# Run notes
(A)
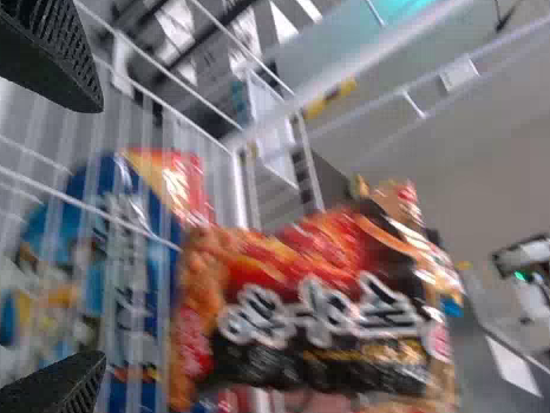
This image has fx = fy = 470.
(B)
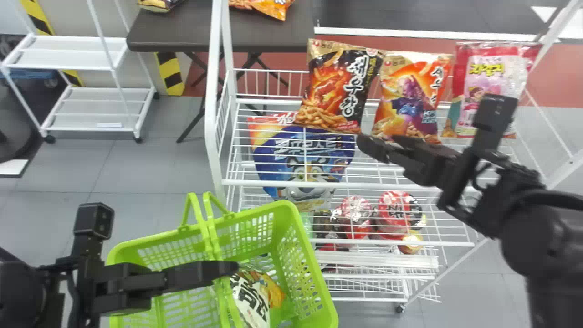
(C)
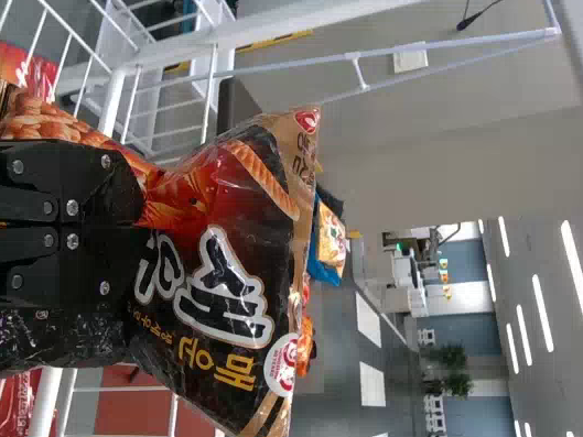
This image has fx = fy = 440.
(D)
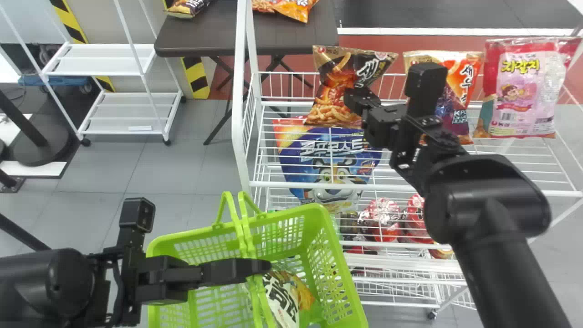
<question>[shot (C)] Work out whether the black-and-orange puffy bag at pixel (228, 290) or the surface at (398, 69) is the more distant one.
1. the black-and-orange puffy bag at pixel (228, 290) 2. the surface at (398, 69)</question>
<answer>2</answer>
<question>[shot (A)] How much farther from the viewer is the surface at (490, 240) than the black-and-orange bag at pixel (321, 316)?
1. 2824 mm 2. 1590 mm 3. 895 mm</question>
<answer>2</answer>
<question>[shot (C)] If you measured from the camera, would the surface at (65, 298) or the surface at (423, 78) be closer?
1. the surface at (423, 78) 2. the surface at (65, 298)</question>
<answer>2</answer>
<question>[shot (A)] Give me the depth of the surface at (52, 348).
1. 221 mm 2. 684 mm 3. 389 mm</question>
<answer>3</answer>
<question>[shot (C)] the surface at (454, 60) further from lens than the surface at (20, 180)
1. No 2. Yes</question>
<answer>2</answer>
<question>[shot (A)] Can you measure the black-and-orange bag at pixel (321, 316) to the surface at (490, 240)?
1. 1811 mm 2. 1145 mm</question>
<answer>1</answer>
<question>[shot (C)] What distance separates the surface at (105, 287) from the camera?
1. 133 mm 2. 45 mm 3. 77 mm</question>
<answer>1</answer>
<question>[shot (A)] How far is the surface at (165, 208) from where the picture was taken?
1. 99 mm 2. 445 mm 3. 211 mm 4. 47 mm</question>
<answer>2</answer>
